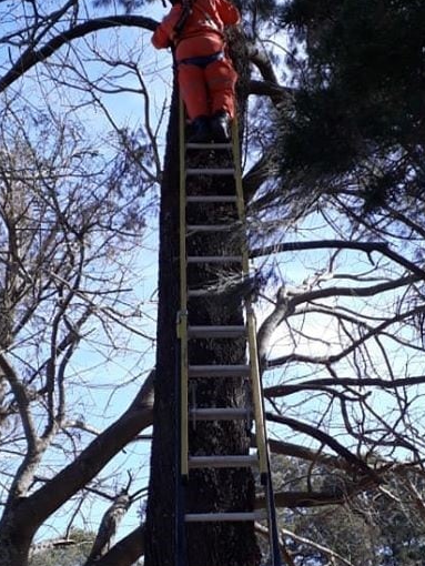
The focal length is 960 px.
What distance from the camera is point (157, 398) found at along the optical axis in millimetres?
5461

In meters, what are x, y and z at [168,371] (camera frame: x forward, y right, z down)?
(5.43, -0.25, 0.50)

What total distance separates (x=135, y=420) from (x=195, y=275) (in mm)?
2143

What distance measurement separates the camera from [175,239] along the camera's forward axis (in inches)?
229

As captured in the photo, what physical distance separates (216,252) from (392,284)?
78.8 inches

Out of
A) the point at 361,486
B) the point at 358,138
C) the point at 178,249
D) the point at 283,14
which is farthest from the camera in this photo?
the point at 361,486

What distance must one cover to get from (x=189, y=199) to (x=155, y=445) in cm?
137

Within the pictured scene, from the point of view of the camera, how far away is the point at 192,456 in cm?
455

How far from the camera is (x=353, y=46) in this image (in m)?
3.83

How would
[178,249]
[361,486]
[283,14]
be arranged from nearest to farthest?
[283,14] → [178,249] → [361,486]

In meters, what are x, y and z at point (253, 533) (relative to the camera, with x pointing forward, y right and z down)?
(4.56, 0.20, 1.21)

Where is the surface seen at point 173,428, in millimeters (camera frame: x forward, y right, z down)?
(5131, -209, 786)

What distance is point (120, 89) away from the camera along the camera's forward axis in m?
7.74

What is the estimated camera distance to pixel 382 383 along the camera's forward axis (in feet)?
22.3

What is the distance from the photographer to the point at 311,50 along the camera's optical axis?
4.67 meters

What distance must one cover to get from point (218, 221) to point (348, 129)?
1.69 meters

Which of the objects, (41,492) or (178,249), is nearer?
(178,249)

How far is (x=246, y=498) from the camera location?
4.58 m

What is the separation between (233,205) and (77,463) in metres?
2.64

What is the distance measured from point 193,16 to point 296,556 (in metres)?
6.08

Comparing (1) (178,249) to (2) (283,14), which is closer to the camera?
(2) (283,14)

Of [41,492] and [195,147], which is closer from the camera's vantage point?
[195,147]

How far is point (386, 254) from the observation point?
4411mm
